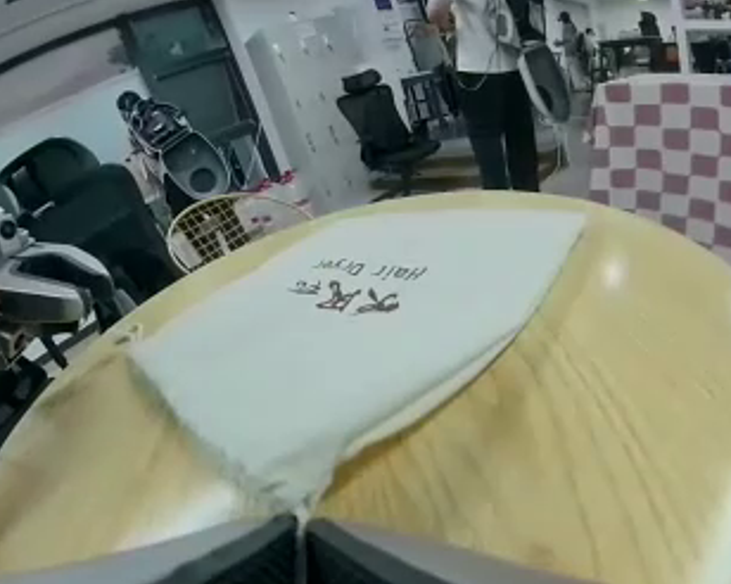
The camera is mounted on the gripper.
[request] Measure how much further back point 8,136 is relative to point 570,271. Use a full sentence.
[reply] In this image, point 8,136 is behind point 570,271 by roughly 1.95 meters.
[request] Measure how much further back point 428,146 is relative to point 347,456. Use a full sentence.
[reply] In this image, point 428,146 is behind point 347,456 by roughly 2.60 meters.
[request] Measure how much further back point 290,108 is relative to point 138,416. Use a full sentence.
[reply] In this image, point 290,108 is behind point 138,416 by roughly 3.04 meters.
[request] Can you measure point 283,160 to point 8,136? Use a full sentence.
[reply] As the crow flies, point 283,160 to point 8,136 is 2.74 meters.
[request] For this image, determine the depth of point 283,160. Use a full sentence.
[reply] Along the camera's viewing axis, point 283,160 is 3.80 meters out.
